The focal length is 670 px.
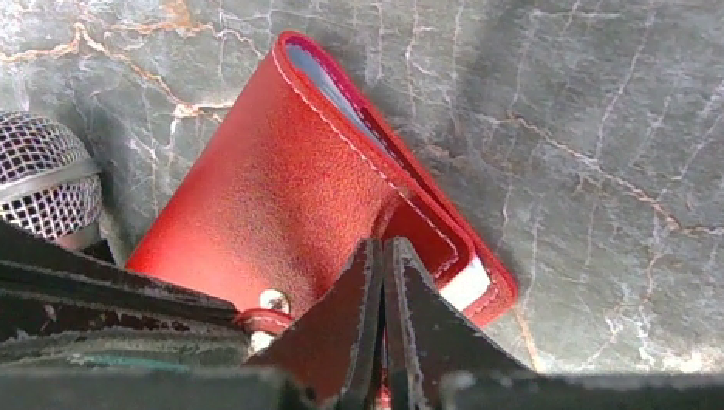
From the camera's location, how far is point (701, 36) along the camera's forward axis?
117 millimetres

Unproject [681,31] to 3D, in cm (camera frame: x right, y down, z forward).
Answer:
(5.9, -3.2, 11.9)

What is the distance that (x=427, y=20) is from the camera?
0.146 metres

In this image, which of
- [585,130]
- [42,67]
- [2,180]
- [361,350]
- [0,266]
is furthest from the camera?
[42,67]

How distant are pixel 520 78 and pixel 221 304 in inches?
3.25

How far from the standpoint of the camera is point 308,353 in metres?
0.085

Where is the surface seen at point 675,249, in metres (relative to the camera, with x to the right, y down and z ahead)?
(0.063, 0.009, 0.131)

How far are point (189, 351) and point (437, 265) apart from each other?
0.056m

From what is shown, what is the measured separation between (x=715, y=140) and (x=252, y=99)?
10.2cm

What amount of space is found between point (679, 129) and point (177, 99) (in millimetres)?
138

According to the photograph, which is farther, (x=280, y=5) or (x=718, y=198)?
(x=280, y=5)

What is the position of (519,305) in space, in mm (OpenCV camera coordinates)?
(37, 23, 155)

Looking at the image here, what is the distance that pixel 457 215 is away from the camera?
0.503ft

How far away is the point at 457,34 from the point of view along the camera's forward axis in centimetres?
14.3

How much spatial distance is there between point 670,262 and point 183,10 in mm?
140

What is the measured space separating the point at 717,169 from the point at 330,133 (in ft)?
0.264

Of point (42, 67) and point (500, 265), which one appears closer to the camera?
point (500, 265)

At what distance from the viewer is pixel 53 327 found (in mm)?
110

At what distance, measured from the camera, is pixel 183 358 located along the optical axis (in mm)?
138

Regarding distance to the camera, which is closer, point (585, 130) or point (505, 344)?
point (585, 130)

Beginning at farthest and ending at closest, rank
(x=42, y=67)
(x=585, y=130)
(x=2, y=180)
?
(x=42, y=67), (x=2, y=180), (x=585, y=130)

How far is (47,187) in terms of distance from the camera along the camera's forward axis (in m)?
0.196

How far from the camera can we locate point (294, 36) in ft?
0.516
